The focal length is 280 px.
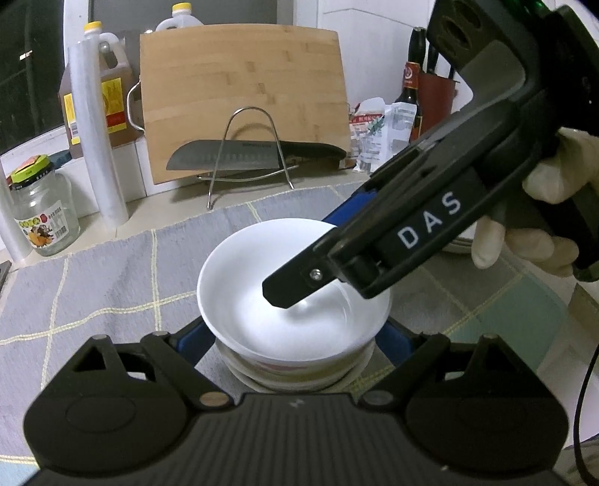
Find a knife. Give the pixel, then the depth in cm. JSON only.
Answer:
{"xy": [232, 155], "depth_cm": 39.8}

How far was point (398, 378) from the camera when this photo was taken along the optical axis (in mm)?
66

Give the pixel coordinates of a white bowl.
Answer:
(261,272)

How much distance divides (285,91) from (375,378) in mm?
429

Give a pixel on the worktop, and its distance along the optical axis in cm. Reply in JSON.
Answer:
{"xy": [168, 197], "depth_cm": 45.0}

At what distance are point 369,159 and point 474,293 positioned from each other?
338 millimetres

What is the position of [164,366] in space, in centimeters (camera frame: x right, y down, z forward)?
(-3.9, 3.5, 7.1)

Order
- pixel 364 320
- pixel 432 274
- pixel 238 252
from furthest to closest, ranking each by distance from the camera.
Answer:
pixel 432 274, pixel 238 252, pixel 364 320

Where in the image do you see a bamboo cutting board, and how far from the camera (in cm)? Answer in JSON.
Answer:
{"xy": [239, 75], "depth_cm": 36.8}

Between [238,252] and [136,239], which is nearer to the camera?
[238,252]

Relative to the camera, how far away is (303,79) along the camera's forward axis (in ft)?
1.362

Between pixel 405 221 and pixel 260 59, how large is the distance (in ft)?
1.430

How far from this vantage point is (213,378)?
0.659 ft

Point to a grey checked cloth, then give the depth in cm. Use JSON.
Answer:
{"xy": [93, 283], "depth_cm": 27.4}

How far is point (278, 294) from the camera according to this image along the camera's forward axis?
129mm

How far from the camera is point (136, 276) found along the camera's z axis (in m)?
0.291

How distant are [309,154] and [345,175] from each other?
11.4cm

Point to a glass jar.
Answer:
[40,217]

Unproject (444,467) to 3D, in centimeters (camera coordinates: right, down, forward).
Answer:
(2.7, 4.0, 3.4)

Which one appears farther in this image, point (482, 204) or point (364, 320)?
point (364, 320)

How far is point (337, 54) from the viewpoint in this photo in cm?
42.2

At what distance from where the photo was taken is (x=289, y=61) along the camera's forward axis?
0.393 meters

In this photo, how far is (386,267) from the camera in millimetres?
76
